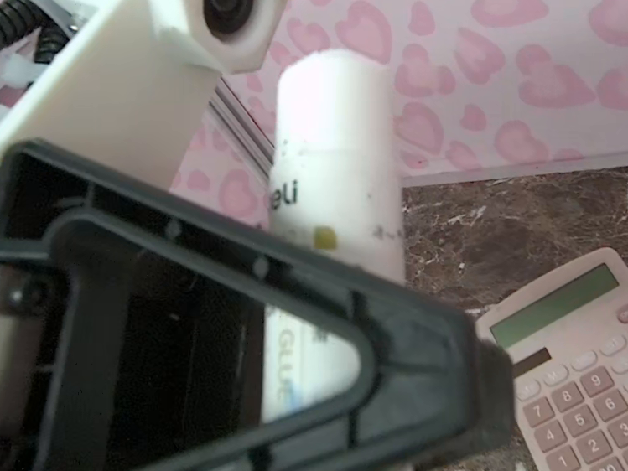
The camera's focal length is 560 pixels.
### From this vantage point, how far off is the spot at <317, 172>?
96 mm

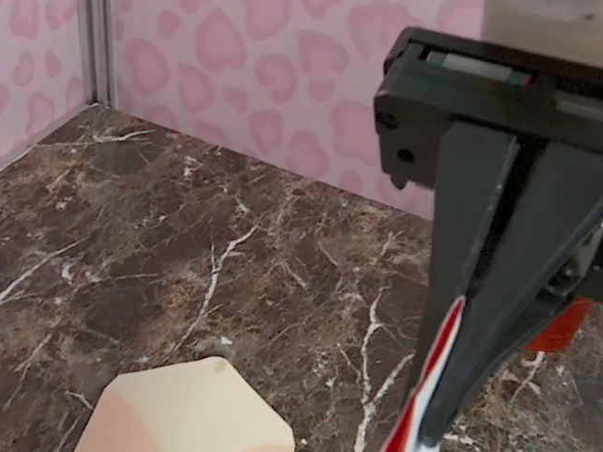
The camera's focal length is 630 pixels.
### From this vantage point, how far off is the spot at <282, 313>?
608 mm

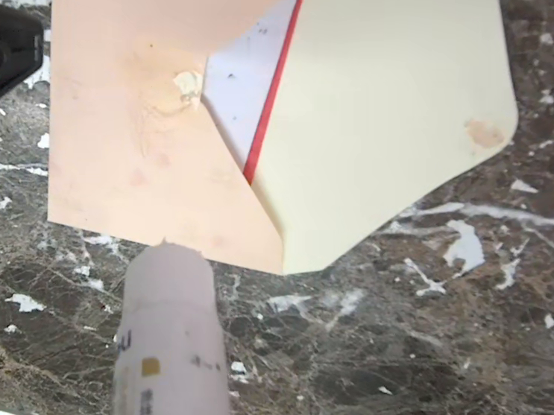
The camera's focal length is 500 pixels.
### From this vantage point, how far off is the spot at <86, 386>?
282 mm

